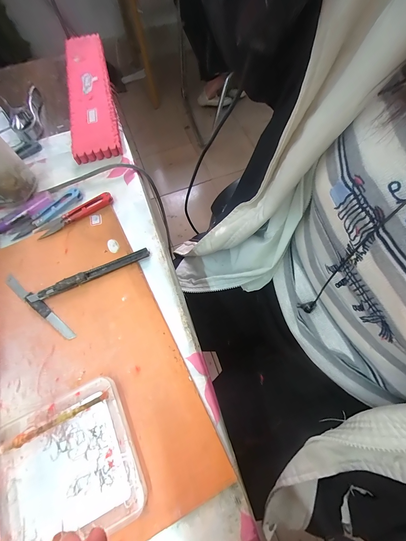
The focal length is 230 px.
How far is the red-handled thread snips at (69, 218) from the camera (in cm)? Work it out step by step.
Opposite edges: (38, 237), (112, 197)
True size ≈ 10.7 cm
Apparent size = √((112 - 38)² + (237 - 197)²) = 84 px
Depth = focal length × true size / apparent size = 230 × 10.7 / 84 = 29.3 cm
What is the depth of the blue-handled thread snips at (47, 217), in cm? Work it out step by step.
Opposite edges: (11, 239), (81, 191)
True size ≈ 10.8 cm
Apparent size = √((81 - 11)² + (239 - 191)²) = 85 px
Depth = focal length × true size / apparent size = 230 × 10.8 / 85 = 29.2 cm
